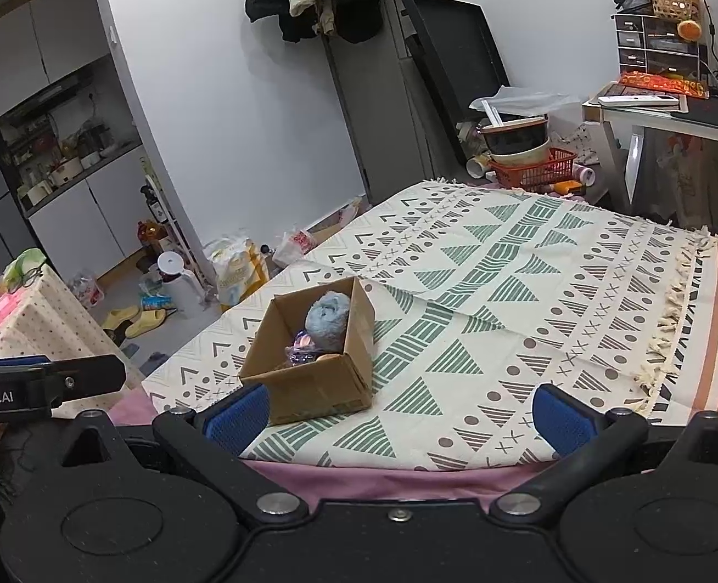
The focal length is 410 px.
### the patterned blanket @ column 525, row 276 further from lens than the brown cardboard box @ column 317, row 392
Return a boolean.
true

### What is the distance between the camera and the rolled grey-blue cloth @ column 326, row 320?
around 57.9 cm

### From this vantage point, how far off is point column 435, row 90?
around 105.4 cm

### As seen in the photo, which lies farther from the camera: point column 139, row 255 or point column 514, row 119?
point column 139, row 255

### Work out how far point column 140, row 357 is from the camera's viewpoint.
around 166.1 cm

